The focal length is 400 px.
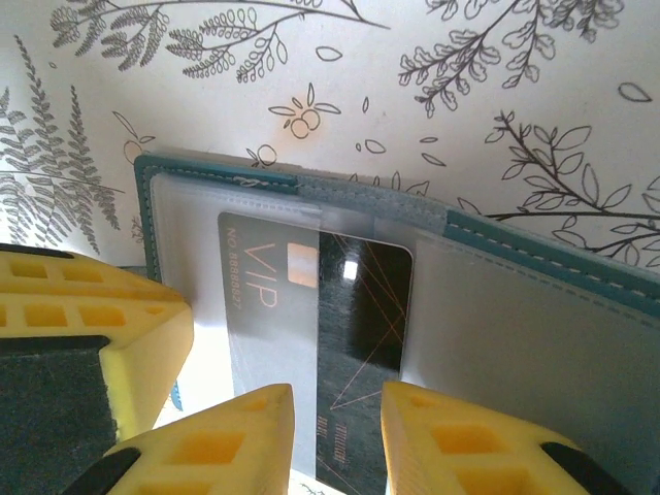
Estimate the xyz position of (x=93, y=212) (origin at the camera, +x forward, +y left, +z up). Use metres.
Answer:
(0.151, 0.091, 0.013)

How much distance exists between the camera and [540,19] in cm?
7.3

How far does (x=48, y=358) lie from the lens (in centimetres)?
7.7

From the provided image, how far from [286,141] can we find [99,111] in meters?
0.07

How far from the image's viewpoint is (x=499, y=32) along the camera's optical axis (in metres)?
0.08

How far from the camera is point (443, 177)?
0.09 meters

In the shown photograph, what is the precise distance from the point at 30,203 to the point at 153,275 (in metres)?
0.08

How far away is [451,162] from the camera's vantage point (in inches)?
3.51

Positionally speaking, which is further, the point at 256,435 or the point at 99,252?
the point at 99,252

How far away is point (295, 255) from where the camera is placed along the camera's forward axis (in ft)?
0.34

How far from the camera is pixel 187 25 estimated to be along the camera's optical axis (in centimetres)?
10.6

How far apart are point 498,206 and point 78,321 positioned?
3.86 inches

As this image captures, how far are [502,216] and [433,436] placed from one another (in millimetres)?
48

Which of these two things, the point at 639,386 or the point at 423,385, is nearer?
the point at 639,386

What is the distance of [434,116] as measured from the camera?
87 mm

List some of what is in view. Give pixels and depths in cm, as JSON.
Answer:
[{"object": "credit card", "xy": [361, 299], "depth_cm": 9.9}]

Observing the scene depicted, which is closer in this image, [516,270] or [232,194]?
[516,270]

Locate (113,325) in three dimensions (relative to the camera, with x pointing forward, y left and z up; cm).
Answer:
(10.2, 5.6, -2.0)
